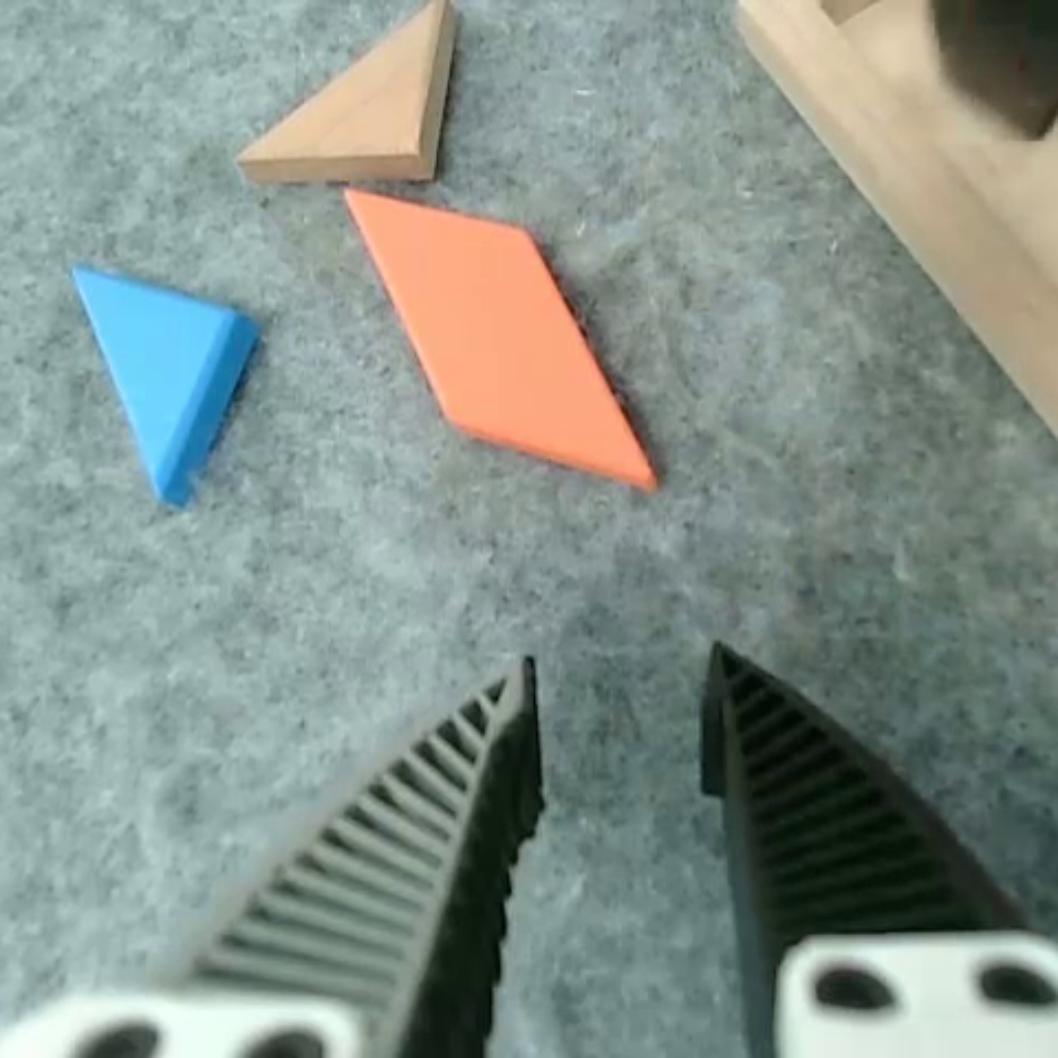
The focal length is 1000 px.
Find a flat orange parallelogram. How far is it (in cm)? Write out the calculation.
Pixel: (497, 331)
Edges: (428, 376), (567, 303)
Size in the image = √((567 − 428)² + (376 − 303)²) = 157 px
Real size ≈ 2.6 cm
Depth = focal length × real size / size in the image = 1000 × 2.6 / 157 = 16.6 cm
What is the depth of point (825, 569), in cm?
15.9
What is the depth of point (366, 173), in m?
0.185
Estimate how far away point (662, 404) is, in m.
0.168
